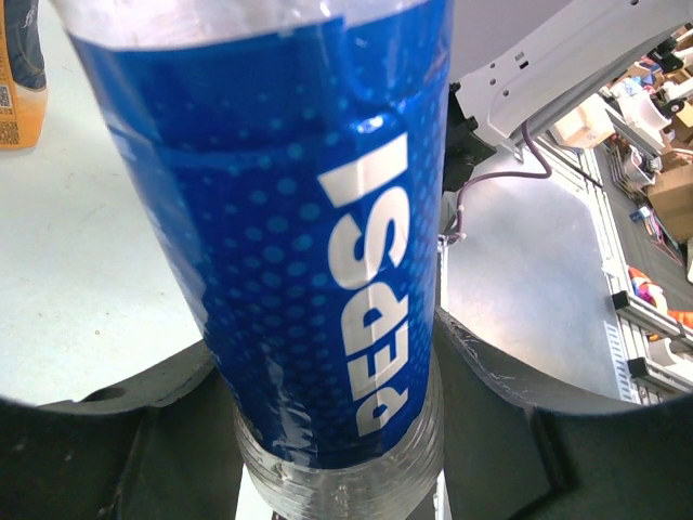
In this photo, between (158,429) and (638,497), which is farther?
(158,429)

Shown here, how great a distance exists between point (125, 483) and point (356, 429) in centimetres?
4.3

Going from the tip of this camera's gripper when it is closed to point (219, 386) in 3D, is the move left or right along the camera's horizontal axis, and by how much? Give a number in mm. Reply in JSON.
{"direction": "left", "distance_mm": 30}

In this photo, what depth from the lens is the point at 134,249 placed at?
1.132ft

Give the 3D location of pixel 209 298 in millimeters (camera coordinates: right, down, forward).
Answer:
(-22, 6, 67)

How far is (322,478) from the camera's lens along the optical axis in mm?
98

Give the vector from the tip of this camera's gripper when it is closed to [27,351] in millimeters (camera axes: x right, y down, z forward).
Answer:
(-214, 41, 130)

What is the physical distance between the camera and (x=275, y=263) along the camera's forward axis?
0.195ft

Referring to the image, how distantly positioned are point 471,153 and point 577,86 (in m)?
0.375

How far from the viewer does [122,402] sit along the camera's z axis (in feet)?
0.234

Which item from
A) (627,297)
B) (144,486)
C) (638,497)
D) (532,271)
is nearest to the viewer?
(638,497)

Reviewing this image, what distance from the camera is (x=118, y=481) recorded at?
6.1 centimetres

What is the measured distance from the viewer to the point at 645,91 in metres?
1.191

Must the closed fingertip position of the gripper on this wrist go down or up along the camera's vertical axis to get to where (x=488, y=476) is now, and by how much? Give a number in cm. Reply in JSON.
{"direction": "down", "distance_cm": 2.2}

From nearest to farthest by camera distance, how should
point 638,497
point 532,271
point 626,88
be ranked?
point 638,497
point 532,271
point 626,88

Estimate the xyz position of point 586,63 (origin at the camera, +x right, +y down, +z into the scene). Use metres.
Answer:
(0.204, -0.172, 0.361)

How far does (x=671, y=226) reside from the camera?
3.303 metres

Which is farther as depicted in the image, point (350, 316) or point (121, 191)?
point (121, 191)

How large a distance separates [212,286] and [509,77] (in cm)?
40.4

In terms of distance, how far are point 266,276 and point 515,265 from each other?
61.2 centimetres

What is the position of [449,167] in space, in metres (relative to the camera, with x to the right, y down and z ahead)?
(0.105, -0.101, 0.445)

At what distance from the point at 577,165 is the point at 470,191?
0.428 m

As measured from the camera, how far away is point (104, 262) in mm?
328

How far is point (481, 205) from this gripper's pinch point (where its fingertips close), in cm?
53.9

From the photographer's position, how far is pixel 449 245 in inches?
21.91

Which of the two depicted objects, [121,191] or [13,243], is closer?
[13,243]

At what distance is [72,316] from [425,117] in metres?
0.326
